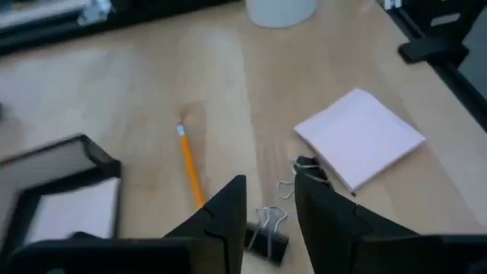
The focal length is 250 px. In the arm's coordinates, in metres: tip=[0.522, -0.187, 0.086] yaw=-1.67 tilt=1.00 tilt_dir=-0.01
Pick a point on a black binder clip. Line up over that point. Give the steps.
Black binder clip: pixel (265, 233)
Spot straight below the gripper: (277, 233)
Offset right in the image ≈ -0.008 m
Offset up in the image ≈ 0.000 m
Image right, in the arm's axes = (cos(yaw), sin(yaw)) = (cos(-1.67), sin(-1.67)) = (-0.099, -0.995)
Image up, in the arm's axes = (-sin(yaw), cos(yaw)) = (0.995, -0.099)
Move = offset right · image right + offset up · image up = -0.008 · (-0.099, -0.995) + 0.000 · (0.995, -0.099) = (0.001, 0.008) m
New position = tip + move = (0.522, -0.187) + (0.001, 0.008) = (0.523, -0.179) m
Distance to move = √(0.001² + 0.008²) = 0.008 m
Lined up before moving (within 0.02 m)? 0.008 < 0.02, so yes
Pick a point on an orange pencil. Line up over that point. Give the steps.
Orange pencil: pixel (190, 165)
Spot straight below the gripper: (277, 233)
Offset right in the image ≈ -0.072 m
Offset up in the image ≈ 0.062 m
Image right, in the arm's axes = (cos(yaw), sin(yaw)) = (cos(-1.67), sin(-1.67)) = (-0.099, -0.995)
Image up, in the arm's axes = (-sin(yaw), cos(yaw)) = (0.995, -0.099)
Move = offset right · image right + offset up · image up = -0.072 · (-0.099, -0.995) + 0.062 · (0.995, -0.099) = (0.069, 0.066) m
New position = tip + move = (0.522, -0.187) + (0.069, 0.066) = (0.591, -0.121) m
Distance to move = √(0.069² + 0.066²) = 0.095 m
Lined up before moving (within 0.02 m)? 0.095 ≥ 0.02, so no
